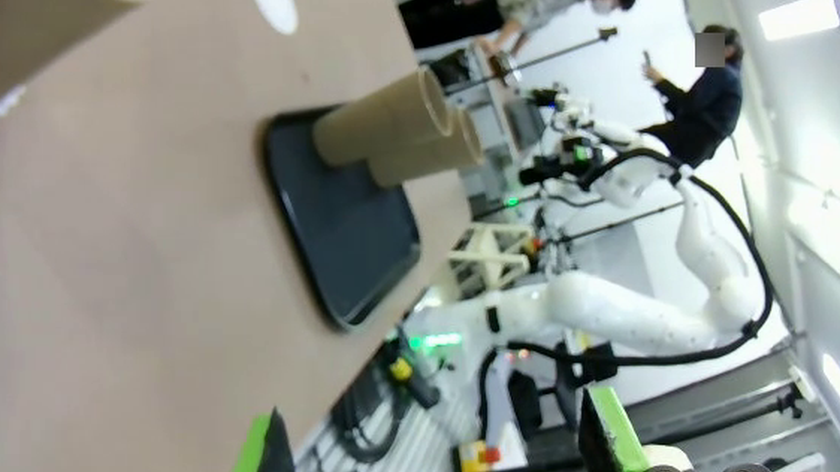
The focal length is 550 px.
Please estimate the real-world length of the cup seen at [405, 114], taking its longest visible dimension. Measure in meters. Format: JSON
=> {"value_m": 0.176}
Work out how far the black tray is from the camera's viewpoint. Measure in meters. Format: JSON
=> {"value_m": 0.706}
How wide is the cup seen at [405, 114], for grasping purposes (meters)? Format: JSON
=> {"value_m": 0.072}
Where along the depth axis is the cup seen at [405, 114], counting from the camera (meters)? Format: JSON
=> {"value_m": 0.621}
